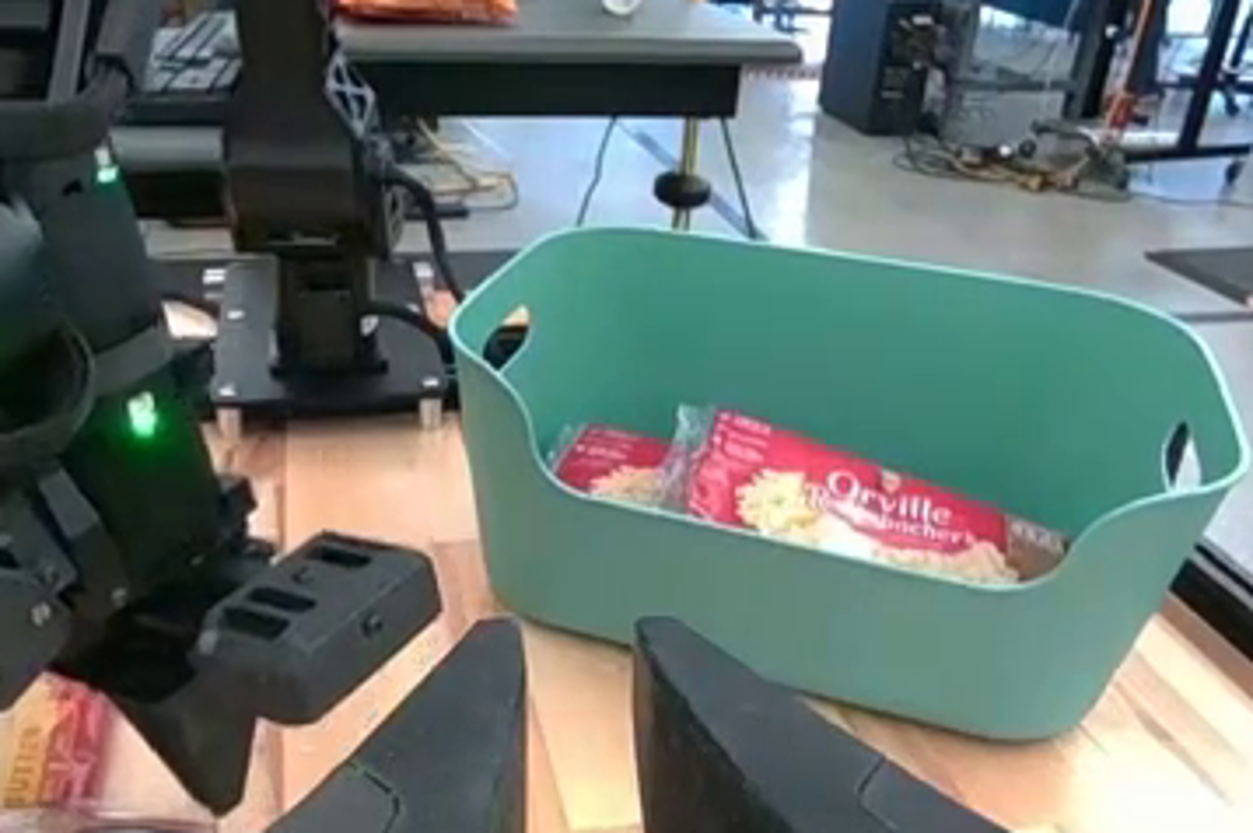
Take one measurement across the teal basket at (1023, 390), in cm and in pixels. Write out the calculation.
Actual size ≈ 24.6 cm
Edge pixels: (462, 399), (1196, 545)
Size in pixels = √((1196 − 462)² + (545 − 399)²) = 748 px
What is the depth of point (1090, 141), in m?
3.847
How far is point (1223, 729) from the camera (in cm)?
41.5
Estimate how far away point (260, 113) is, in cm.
52.8
